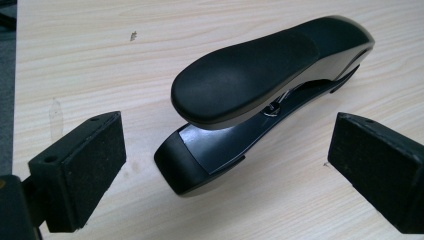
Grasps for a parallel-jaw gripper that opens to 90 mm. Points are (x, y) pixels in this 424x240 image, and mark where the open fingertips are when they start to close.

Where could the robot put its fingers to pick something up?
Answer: [[276, 27], [313, 116]]

